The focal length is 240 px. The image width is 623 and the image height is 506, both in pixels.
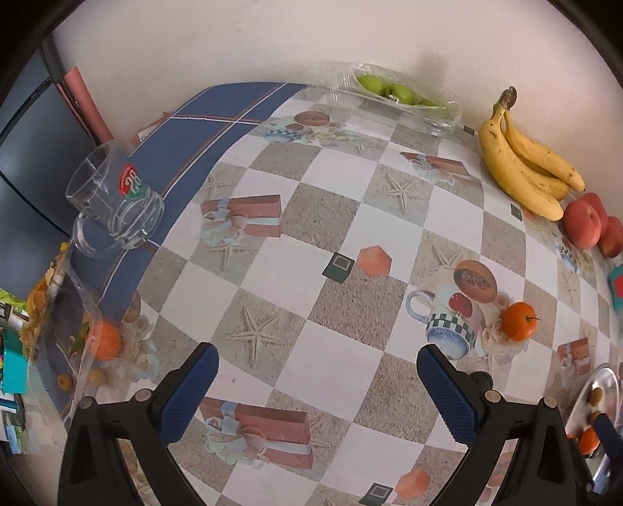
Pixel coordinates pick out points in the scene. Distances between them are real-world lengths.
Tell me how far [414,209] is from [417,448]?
22.1 cm

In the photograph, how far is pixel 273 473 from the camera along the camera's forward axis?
14.0 centimetres

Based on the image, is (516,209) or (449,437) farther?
(516,209)

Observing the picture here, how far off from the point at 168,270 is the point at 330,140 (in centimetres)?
24.0

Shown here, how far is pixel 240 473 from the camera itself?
140mm

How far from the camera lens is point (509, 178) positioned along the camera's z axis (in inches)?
8.19

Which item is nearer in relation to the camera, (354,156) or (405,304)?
(405,304)

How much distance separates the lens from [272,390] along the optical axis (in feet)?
0.554

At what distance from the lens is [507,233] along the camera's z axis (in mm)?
205

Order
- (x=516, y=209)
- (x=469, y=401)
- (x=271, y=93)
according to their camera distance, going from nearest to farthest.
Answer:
(x=469, y=401) < (x=516, y=209) < (x=271, y=93)

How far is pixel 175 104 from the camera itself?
465 millimetres

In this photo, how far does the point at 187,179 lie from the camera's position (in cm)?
26.2

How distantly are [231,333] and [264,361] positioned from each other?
37 mm

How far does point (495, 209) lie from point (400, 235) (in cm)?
13.9

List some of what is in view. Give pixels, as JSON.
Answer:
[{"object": "mug", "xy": [113, 198]}, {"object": "crinkled clear plastic bag", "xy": [393, 97]}]

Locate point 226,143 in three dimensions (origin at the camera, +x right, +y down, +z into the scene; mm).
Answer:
(-126, -185, 284)

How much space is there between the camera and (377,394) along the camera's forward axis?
0.536ft

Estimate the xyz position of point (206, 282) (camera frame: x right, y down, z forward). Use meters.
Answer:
(-0.101, 0.008, 0.206)
